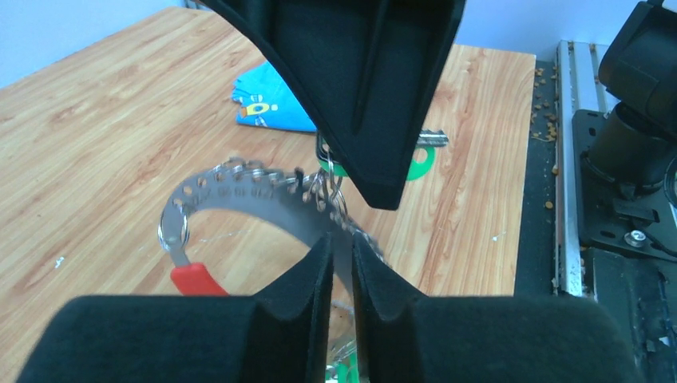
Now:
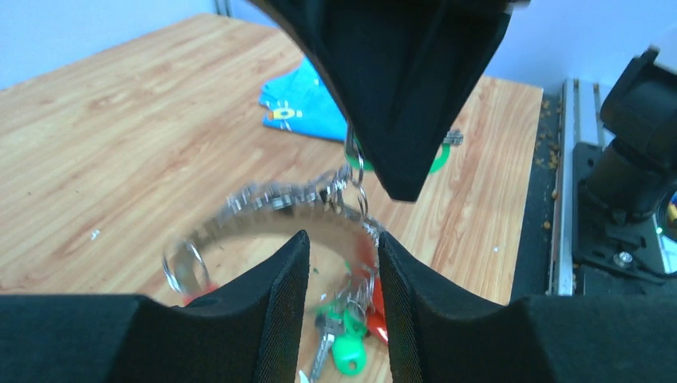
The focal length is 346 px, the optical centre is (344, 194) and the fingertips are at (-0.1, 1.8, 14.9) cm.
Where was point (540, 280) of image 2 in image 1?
[546, 267]
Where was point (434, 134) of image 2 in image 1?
[406, 134]
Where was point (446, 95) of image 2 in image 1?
[415, 85]
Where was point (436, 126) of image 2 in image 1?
[407, 125]
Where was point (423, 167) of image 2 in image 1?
[400, 172]
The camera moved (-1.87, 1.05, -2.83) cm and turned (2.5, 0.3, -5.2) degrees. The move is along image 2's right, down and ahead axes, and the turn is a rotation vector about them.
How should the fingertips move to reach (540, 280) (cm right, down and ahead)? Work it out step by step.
In image 1: (546, 267)
Lens distortion: small
With the camera's turn undone = (546, 267) rotated by (-2.5, -0.3, 5.2) degrees = (538, 301)
Shift in y = 301 - 280 = 21 px
Pixels from centre = 301 - 194 = 107 px
Depth = (focal length * move down - pixels from centre * move ahead) / shift = (346 * 1.05 - 107 * (-2.83)) / 21 = (363.3 - (-302.81)) / 21 = 666.11 / 21 = 31.7 cm
Right of the camera ≈ 18.2 cm
Down from the camera ≈ 7.9 cm
From the fingertips = (right, down, depth) - fingertips = (18.2, 7.9, 31.7) - (-0.1, 1.8, 14.9) = (18.3, 6.1, 16.8) cm
Between the fingers? no
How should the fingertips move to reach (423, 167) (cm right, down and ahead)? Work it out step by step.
In image 1: (400, 172)
Lens distortion: small
With the camera's turn undone = (400, 172) rotated by (-2.5, -0.3, 5.2) degrees = (399, 192)
Shift in y = 192 - 167 = 25 px
Pixels from centre = 192 - 194 = -2 px
Depth = (focal length * move down - pixels from centre * move ahead) / shift = (346 * 1.05 - (-2) * (-2.83)) / 25 = (363.3 - 5.66) / 25 = 357.64 / 25 = 14.3 cm
Right of the camera = (x - centre x) * depth / focal length = (423 - 344) * 14.3 / 346 = 3.3 cm
Down from the camera = (y - centre y) * depth / focal length = (167 - 194) * 14.3 / 346 = -1.1 cm
From the fingertips = (right, down, depth) - fingertips = (3.3, -1.1, 14.3) - (-0.1, 1.8, 14.9) = (3.4, -2.9, -0.6) cm
Between the fingers? no
